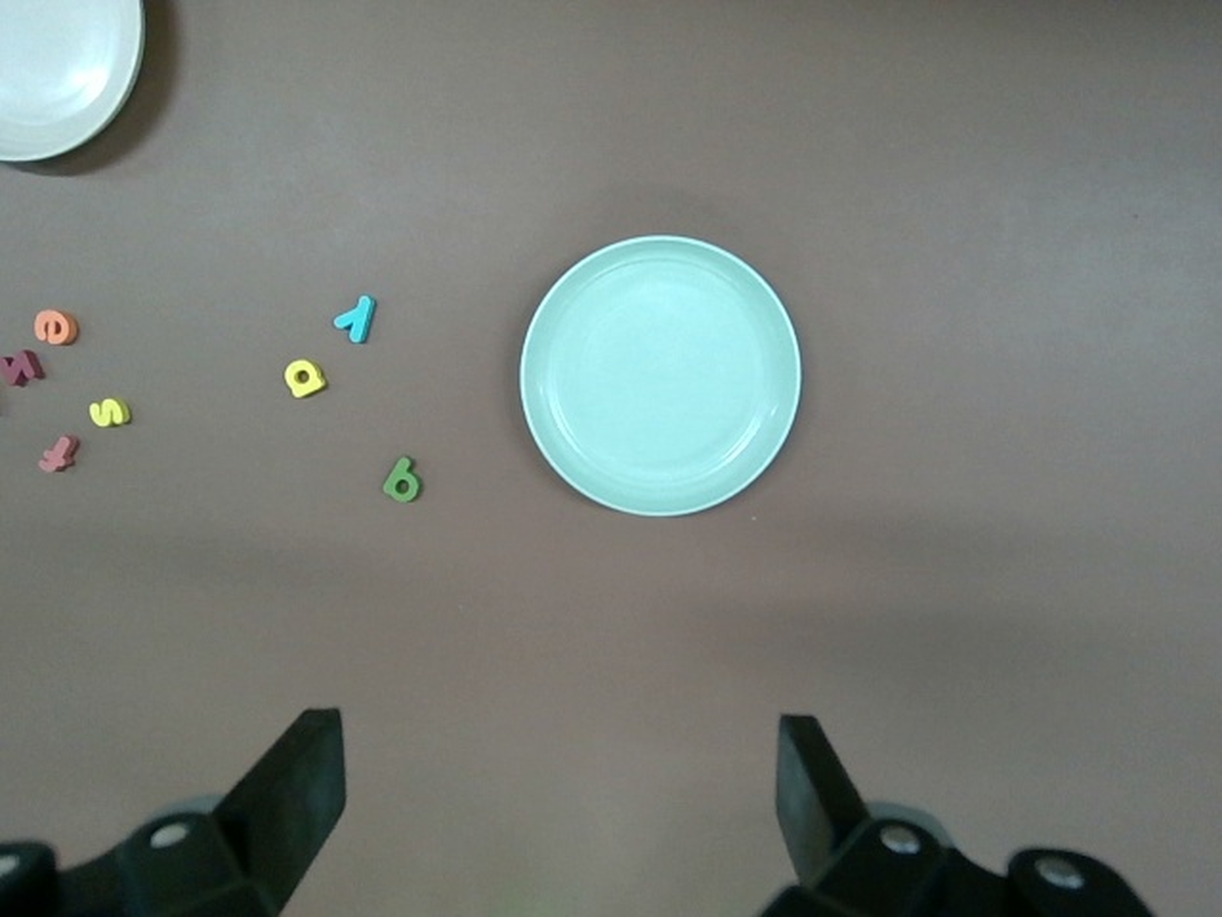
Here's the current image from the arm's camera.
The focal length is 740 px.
Set the gripper width for the green plate at (661, 377): how wide is it? Roughly is fine. Answer: roughly 20 centimeters
how far away is the green plate at (661, 377) from the camera in this shot
Roughly is fine. Answer: roughly 54 centimeters
